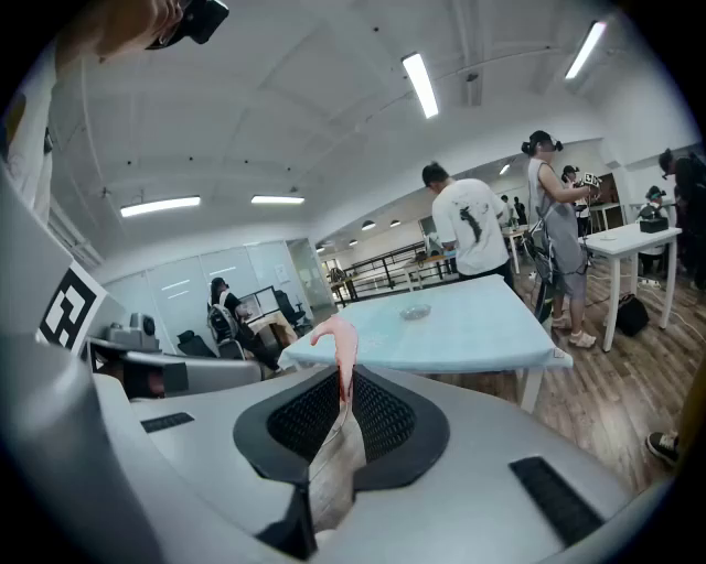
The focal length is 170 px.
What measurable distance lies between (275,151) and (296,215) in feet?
6.785

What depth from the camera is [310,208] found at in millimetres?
4515

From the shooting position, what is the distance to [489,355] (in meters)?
0.360

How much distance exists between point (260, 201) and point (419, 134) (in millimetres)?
3321

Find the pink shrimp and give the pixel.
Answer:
[340,345]

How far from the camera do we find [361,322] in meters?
0.981

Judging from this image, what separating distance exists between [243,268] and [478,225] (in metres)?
3.870

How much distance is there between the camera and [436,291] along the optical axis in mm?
998

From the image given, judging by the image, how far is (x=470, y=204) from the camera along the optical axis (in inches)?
34.35

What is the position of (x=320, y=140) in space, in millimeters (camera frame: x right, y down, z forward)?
(-583, -2740, 2576)

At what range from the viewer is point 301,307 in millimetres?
3852

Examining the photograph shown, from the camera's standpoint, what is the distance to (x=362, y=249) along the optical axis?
601.4cm

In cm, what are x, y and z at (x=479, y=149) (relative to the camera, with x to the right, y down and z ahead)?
(232.6, -245.9, 209.1)

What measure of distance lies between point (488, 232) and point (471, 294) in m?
0.491

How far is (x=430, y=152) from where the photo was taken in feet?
8.423

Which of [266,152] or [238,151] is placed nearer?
[238,151]

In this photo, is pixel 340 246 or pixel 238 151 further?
pixel 340 246

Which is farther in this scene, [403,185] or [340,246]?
[340,246]
